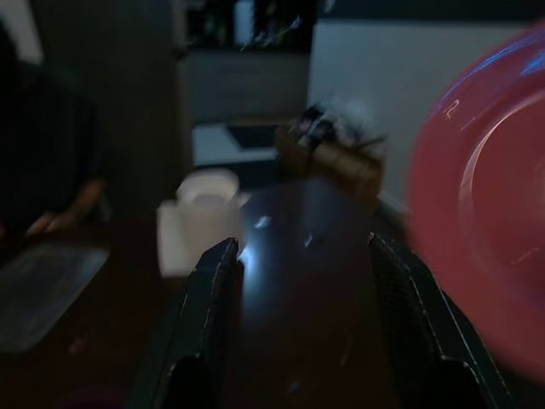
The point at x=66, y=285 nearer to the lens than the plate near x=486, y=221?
No.
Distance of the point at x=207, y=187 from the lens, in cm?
Roughly 46.6 cm.
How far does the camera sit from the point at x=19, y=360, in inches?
Roughly 13.8 in.
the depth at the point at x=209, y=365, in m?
Roughly 0.069 m.
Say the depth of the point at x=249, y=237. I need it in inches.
Roughly 22.2 in.
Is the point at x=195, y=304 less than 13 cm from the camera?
Yes.
